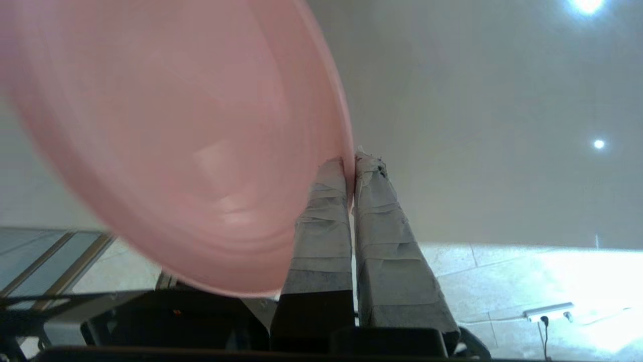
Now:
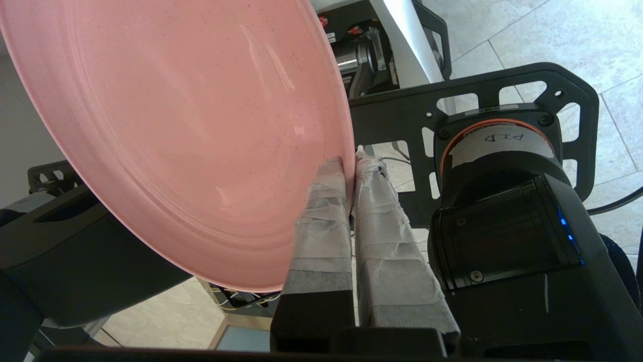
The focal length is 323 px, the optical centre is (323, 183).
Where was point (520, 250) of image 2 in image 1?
out of view
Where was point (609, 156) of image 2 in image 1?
[464, 258]
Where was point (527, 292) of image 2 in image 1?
out of view
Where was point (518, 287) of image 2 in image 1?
out of view
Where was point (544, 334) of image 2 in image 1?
out of view
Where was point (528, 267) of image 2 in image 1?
out of view
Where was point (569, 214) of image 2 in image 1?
out of view
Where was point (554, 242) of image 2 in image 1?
out of view
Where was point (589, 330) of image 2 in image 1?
out of view
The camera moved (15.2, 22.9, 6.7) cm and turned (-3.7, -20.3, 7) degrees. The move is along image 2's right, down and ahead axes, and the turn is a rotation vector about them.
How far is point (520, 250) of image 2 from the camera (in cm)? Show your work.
Match in image 1: out of view, so can't triangulate
Estimated depth ≈ 17.9 cm
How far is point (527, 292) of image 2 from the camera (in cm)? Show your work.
Match in image 1: out of view, so can't triangulate
Estimated depth ≈ 17.3 cm
